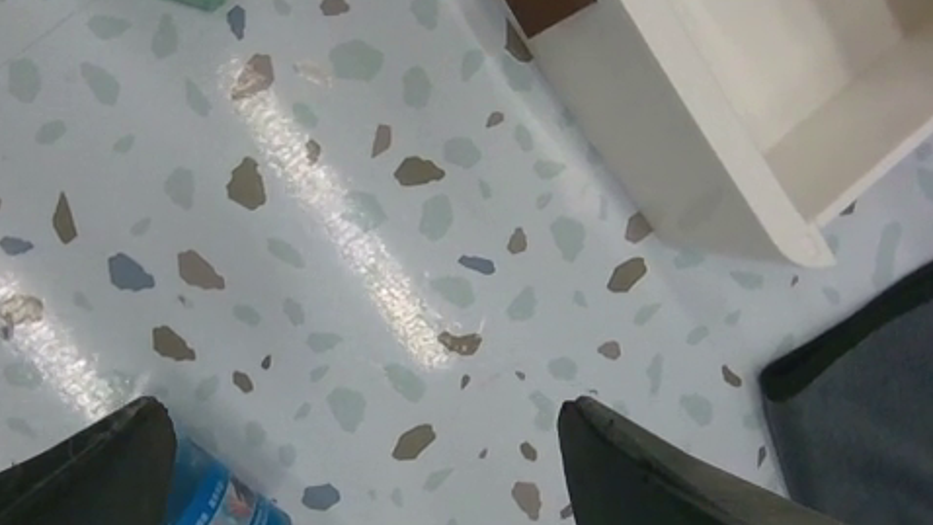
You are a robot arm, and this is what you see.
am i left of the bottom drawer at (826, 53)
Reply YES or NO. YES
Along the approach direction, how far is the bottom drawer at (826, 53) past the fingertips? Approximately 22.1 cm.
